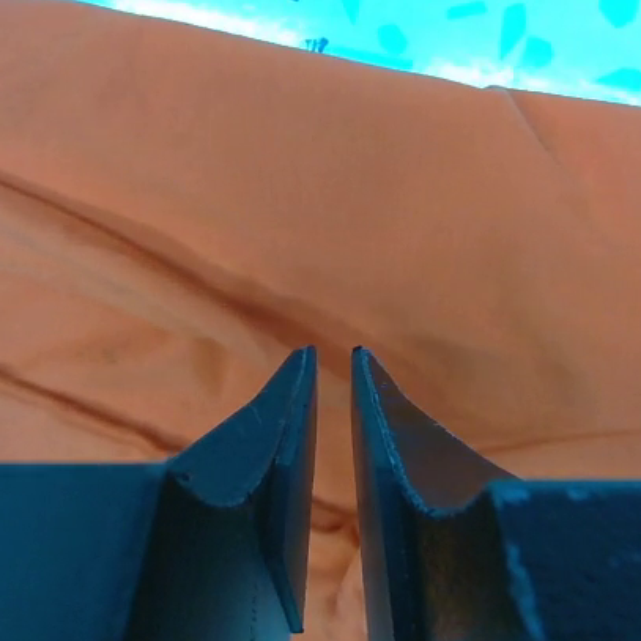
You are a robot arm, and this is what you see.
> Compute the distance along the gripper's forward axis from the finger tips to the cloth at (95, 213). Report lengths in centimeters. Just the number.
6.7
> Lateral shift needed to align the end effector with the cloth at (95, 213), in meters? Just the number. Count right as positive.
-0.078
